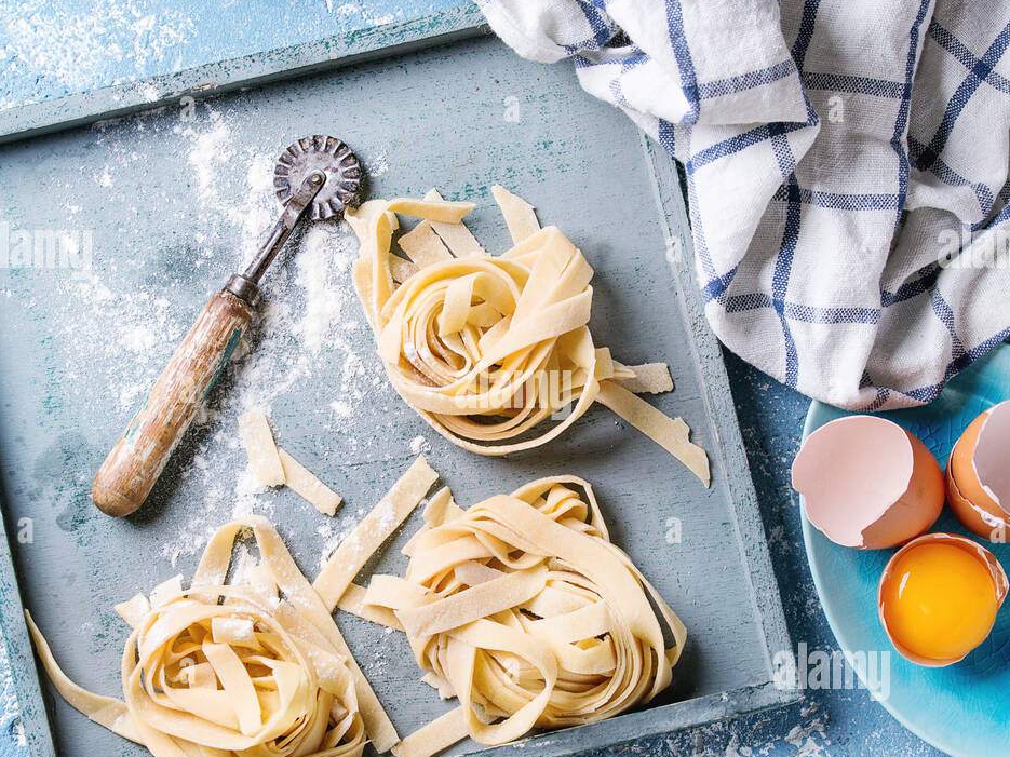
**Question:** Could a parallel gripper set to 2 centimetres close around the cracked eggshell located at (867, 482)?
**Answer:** No

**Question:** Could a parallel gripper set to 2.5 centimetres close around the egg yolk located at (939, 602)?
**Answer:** No

